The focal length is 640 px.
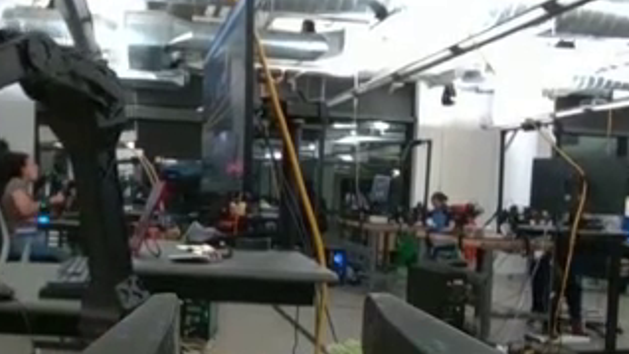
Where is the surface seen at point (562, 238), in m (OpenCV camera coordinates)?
(1.546, 0.394, 4.275)

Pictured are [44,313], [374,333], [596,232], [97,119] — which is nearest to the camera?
[374,333]

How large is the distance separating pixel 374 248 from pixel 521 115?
1.590 m

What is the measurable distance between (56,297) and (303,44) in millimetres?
4122

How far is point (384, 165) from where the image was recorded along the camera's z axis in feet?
17.132

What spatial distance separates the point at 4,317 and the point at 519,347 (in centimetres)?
367.5

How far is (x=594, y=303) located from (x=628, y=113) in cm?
172.1

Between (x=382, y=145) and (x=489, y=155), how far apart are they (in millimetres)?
852

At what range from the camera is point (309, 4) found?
4329 millimetres

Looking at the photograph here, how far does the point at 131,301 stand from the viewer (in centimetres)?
67.5

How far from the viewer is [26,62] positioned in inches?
21.76

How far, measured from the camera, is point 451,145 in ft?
17.442

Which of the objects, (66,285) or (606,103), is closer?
(66,285)

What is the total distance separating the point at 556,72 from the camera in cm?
532.2

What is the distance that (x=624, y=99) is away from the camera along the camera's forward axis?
534.4 centimetres

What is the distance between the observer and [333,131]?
5220mm

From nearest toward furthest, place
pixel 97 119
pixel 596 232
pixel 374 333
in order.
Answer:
pixel 374 333 < pixel 97 119 < pixel 596 232

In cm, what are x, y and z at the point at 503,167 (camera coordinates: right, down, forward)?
(146.4, -7.0, 531.0)

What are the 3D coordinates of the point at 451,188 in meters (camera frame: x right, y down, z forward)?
(1.065, 0.101, 5.275)

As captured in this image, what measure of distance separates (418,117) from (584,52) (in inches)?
52.83

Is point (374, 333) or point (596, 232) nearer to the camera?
point (374, 333)

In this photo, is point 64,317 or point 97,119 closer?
point 97,119

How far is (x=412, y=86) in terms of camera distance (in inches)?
209.42
